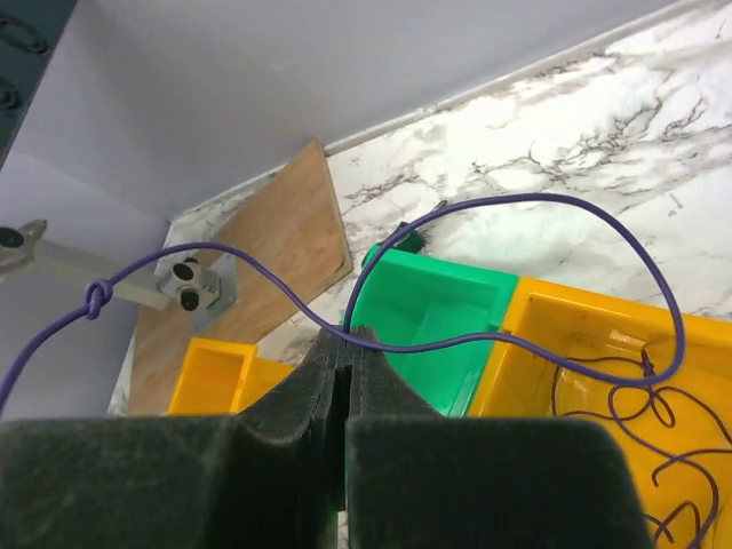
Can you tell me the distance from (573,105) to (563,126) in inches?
0.77

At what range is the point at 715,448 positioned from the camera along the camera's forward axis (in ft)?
0.738

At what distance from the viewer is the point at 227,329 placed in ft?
1.822

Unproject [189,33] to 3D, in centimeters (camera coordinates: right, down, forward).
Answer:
(-18.7, -25.3, 46.3)

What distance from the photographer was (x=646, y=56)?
336 millimetres

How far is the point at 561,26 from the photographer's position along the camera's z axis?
379mm

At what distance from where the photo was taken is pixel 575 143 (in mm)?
348

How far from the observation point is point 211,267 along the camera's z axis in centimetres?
63.4

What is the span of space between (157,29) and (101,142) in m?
0.295

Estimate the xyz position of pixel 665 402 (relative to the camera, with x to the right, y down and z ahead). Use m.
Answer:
(0.164, 0.069, 0.245)

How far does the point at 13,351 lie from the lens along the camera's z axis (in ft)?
2.287

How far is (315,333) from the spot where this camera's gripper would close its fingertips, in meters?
0.322

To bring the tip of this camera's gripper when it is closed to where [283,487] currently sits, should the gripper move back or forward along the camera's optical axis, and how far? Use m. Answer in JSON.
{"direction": "back", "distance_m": 0.099}

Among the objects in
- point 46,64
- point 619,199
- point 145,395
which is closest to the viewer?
point 619,199

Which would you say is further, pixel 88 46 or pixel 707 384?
pixel 88 46

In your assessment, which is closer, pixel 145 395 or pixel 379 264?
pixel 379 264

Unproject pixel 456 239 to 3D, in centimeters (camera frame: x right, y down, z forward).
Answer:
(7.6, -3.2, 38.9)

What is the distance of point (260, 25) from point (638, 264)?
15.68 inches

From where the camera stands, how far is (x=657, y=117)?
0.313 metres

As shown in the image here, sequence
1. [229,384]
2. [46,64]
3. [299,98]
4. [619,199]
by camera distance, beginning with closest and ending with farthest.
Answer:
1. [619,199]
2. [46,64]
3. [229,384]
4. [299,98]

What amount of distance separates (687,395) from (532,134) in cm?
23.4

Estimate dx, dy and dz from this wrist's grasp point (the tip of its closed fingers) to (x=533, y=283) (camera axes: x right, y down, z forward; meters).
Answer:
(0.094, -0.016, 0.091)

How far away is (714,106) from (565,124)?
98 mm

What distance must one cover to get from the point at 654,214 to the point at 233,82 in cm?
45.4

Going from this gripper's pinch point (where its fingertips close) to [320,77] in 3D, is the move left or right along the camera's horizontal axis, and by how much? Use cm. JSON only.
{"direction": "left", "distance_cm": 4.7}

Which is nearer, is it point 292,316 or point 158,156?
point 292,316

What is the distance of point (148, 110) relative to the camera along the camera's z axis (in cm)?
59.2
